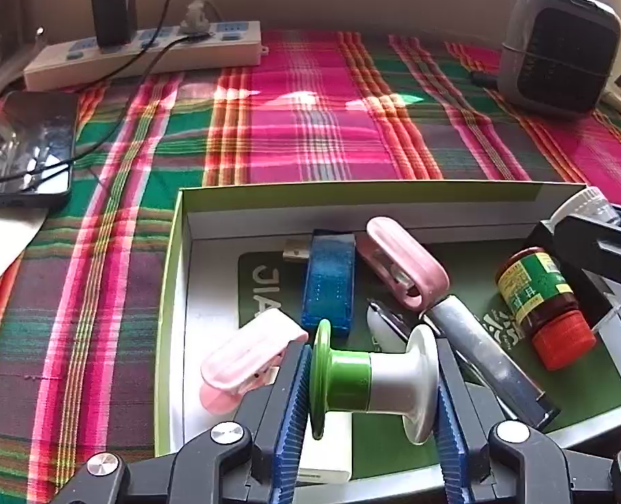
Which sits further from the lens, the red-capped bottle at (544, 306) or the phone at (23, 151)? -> the phone
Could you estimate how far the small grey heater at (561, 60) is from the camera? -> roughly 31.7 cm
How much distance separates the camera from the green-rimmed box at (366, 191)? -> roughly 21.0 cm
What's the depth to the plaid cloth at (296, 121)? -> roughly 30.5 cm
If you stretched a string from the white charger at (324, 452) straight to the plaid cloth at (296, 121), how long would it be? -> roughly 24.0 cm
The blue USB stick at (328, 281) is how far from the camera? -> roughly 18.7 cm
